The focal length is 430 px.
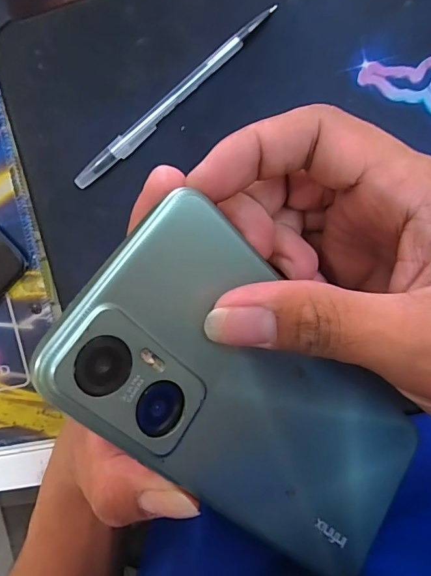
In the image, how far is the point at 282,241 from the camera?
166 millimetres

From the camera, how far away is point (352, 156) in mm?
132

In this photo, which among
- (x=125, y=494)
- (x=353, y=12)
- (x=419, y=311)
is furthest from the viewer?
(x=353, y=12)

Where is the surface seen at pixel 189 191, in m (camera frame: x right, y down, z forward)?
(-0.008, -0.030, 0.133)

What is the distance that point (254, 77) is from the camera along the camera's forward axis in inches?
10.05

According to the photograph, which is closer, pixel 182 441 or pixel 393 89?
pixel 182 441

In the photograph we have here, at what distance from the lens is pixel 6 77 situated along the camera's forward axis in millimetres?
262

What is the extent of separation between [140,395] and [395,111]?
22.5cm

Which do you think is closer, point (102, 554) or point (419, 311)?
point (419, 311)

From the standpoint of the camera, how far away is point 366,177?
0.133m

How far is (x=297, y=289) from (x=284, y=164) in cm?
4.2

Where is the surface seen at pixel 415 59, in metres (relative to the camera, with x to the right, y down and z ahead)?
(0.115, -0.131, 0.247)

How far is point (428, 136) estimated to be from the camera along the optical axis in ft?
0.829

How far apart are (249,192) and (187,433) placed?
0.284 feet

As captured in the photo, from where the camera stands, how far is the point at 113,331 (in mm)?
121

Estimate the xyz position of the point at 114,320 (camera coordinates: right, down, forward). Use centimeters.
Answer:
(-2.8, 0.9, 12.1)

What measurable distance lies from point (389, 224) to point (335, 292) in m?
0.029

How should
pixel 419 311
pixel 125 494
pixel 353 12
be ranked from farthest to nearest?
pixel 353 12
pixel 125 494
pixel 419 311

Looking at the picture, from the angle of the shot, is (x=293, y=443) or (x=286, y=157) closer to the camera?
(x=286, y=157)

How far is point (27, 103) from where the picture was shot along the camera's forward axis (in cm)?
26.6

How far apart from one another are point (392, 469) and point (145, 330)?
0.441 feet

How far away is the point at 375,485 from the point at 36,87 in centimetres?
28.7

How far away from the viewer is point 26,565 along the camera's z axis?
0.258 meters
